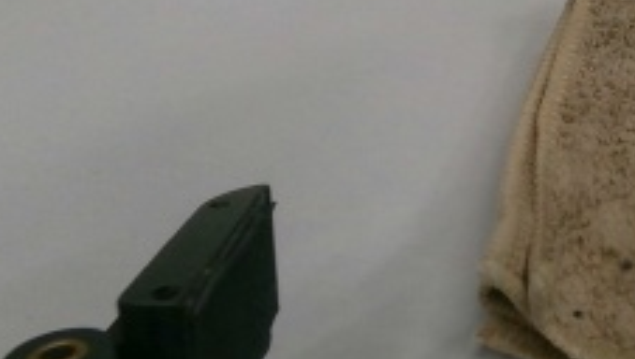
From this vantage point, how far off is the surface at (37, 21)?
The estimated depth of the surface at (37, 21) from the camera is 8 inches.
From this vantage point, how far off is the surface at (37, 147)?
The estimated depth of the surface at (37, 147) from the camera is 7 inches.
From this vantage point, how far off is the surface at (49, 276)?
The estimated depth of the surface at (49, 276) from the camera is 6 inches.
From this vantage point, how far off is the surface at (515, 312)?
The estimated depth of the surface at (515, 312) from the camera is 5 inches.
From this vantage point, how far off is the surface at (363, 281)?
The estimated depth of the surface at (363, 281) from the camera is 6 inches.
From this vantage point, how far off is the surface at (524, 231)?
The estimated depth of the surface at (524, 231) from the camera is 5 inches.
